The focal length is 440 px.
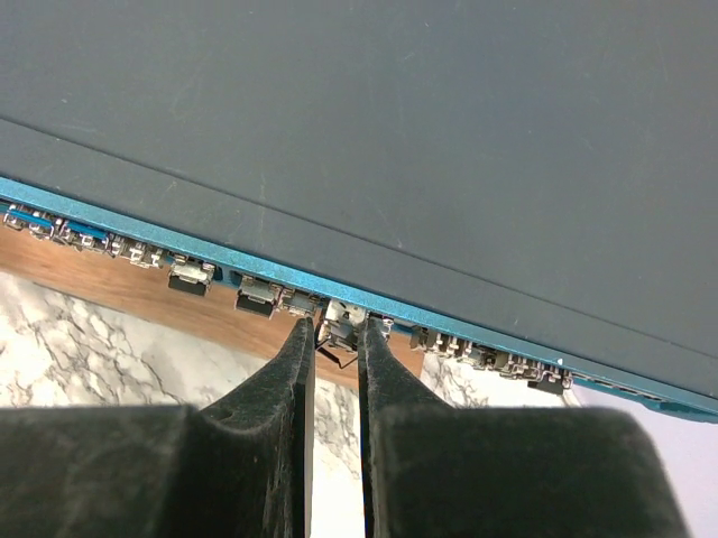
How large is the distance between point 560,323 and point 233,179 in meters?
0.123

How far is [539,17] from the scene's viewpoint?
0.185 meters

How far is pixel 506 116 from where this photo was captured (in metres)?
0.168

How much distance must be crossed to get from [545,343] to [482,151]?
7.3 centimetres

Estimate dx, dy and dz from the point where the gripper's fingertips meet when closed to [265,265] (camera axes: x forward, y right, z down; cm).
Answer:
(-1.3, -2.4, -2.2)

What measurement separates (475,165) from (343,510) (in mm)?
347

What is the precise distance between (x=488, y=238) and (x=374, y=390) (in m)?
0.088

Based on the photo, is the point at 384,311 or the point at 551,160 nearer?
the point at 384,311

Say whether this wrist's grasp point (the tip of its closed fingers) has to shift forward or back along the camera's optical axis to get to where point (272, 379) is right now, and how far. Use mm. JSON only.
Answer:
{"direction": "back", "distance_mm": 55}

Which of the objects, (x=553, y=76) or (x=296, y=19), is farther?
(x=553, y=76)

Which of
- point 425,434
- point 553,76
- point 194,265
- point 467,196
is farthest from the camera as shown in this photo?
point 553,76

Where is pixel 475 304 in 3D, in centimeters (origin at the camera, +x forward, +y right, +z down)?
(15.0, 3.8, 1.1)

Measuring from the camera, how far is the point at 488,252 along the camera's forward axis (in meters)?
0.155

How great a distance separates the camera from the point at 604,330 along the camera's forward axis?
161 millimetres

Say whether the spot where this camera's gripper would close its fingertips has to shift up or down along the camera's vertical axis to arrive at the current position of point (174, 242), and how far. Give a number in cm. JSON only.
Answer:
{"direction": "up", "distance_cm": 2.8}

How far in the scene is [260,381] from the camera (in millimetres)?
93

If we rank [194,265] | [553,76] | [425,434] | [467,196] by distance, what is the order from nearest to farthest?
[425,434] < [194,265] < [467,196] < [553,76]

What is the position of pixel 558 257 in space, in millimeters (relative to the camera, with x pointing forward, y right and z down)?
(162, 72, -6)

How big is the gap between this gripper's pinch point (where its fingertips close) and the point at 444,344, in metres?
0.036

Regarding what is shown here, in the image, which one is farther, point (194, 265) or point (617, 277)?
point (617, 277)

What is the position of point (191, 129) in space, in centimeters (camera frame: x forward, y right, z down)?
(14.0, -5.5, -4.6)

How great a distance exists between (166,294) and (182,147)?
0.298 m

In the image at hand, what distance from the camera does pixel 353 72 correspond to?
15.5 centimetres

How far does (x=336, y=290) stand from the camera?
0.451 feet

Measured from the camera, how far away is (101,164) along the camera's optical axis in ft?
0.425

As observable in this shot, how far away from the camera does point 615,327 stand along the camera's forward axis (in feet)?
0.533

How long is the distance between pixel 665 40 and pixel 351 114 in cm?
16.5
